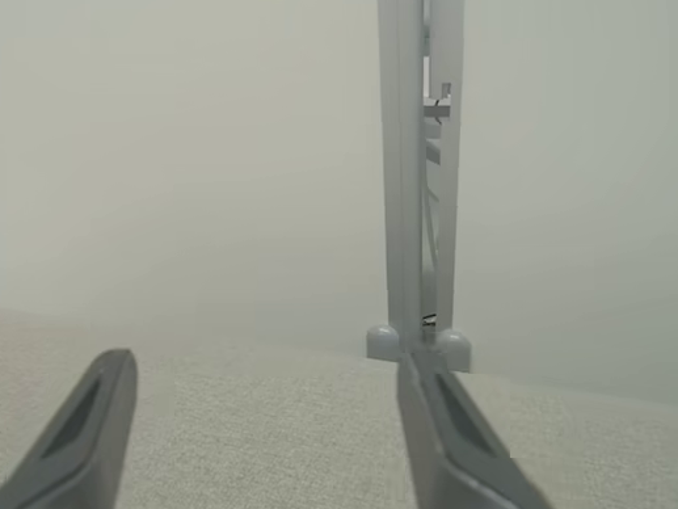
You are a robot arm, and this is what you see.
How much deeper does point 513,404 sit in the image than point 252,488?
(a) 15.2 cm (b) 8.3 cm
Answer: (b) 8.3 cm
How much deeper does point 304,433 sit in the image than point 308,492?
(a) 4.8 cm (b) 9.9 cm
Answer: (a) 4.8 cm
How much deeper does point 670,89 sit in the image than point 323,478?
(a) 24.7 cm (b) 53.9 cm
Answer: (a) 24.7 cm
